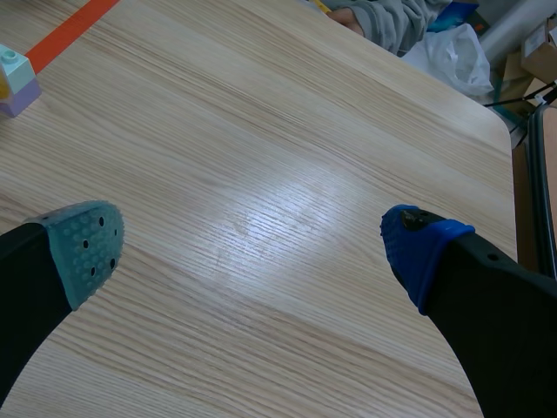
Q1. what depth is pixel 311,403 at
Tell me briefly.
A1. Depth: 260 mm.

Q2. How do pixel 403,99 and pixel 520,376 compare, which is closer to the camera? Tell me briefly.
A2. pixel 520,376

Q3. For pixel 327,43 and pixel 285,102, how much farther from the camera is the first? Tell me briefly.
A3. Roughly 68 mm.

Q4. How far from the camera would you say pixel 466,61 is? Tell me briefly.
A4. About 1761 mm from the camera.

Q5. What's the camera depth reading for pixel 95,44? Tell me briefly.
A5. 326 mm from the camera.

